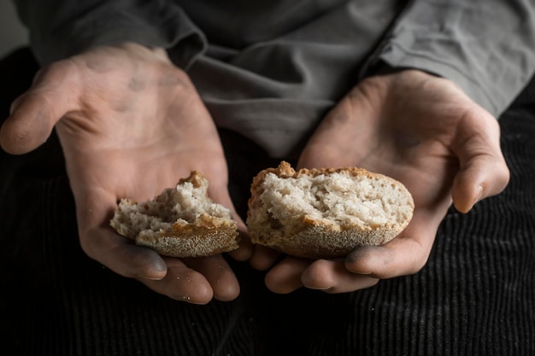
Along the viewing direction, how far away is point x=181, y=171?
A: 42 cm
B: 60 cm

B

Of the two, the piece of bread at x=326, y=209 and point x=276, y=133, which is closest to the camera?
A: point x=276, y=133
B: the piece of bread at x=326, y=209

B

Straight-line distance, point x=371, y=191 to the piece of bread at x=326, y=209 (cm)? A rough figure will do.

3 cm

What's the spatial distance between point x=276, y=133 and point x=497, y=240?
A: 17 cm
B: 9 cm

A

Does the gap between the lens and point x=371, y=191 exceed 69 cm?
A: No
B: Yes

A

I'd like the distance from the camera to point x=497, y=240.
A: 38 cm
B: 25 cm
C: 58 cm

C

